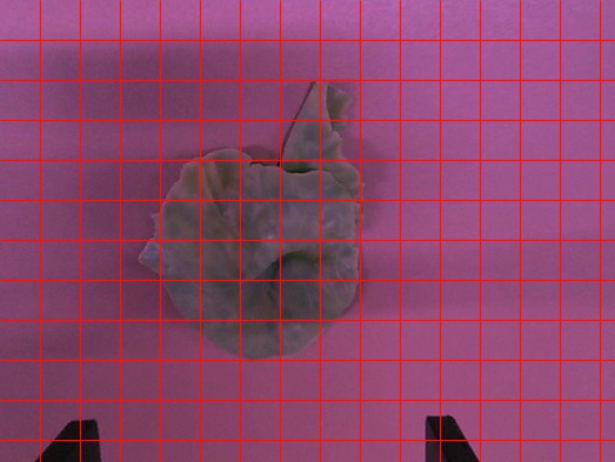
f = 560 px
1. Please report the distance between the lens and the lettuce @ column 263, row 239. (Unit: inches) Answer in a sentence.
The estimated depth of the lettuce @ column 263, row 239 from the camera is 9.2 inches.
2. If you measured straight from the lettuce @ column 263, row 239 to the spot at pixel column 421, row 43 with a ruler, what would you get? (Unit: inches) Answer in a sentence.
distance from the lettuce @ column 263, row 239 to the spot at pixel column 421, row 43 is roughly 4.1 inches
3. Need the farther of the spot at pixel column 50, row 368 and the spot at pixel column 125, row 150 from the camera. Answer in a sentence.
In this photo, of the spot at pixel column 50, row 368 and the spot at pixel column 125, row 150, the more distant one is the spot at pixel column 50, row 368.
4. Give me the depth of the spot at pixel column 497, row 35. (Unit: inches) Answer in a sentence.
Measured from the camera, the spot at pixel column 497, row 35 is 8.7 inches away.
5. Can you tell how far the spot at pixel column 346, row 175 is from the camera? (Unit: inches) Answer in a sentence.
The distance from the camera to the spot at pixel column 346, row 175 is 9.3 inches.
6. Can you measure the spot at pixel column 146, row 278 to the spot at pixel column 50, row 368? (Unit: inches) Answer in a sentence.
The Euclidean distance from the spot at pixel column 146, row 278 to the spot at pixel column 50, row 368 measures 3.0 inches.
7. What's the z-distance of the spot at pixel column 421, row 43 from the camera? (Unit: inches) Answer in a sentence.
In this image, the depth of the spot at pixel column 421, row 43 is roughly 8.8 inches.
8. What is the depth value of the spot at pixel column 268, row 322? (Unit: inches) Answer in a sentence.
Relative to the camera, the spot at pixel column 268, row 322 sits at a depth of 10.6 inches.
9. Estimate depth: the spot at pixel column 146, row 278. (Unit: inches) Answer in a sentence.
Along the camera's viewing axis, the spot at pixel column 146, row 278 is 10.5 inches out.
